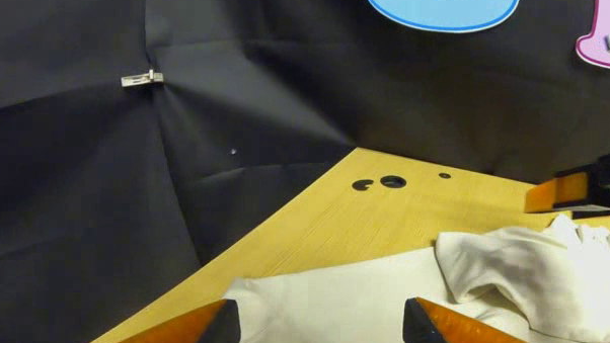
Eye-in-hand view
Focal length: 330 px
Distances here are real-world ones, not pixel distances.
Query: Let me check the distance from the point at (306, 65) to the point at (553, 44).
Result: 50 centimeters
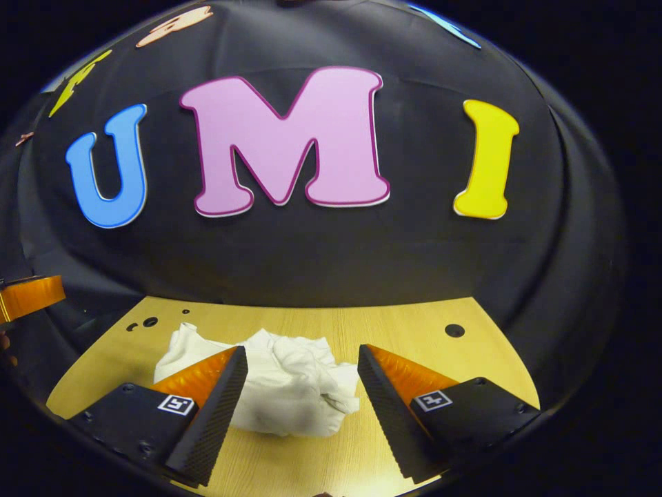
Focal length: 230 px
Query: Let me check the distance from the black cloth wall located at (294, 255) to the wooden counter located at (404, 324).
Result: 33 centimeters
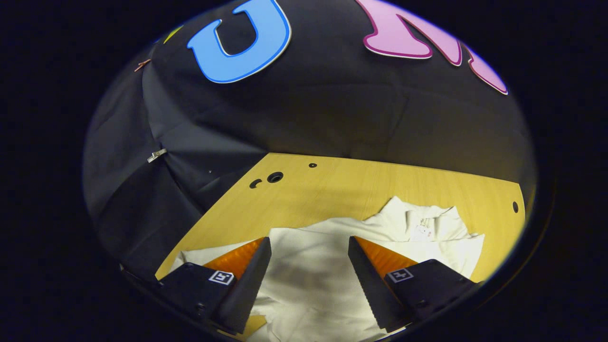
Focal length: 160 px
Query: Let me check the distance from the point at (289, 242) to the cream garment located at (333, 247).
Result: 8 centimeters
